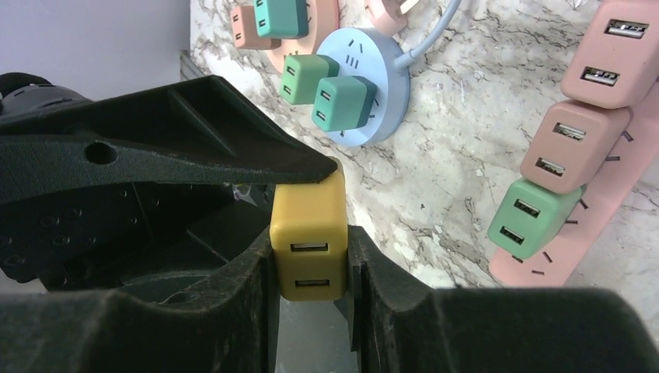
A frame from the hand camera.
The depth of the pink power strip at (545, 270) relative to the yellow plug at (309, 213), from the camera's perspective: farther.
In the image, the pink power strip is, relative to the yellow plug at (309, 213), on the right.
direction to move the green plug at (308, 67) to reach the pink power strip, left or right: right
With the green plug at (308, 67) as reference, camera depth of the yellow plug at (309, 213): closer.
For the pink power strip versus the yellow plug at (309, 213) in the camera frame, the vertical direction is down.
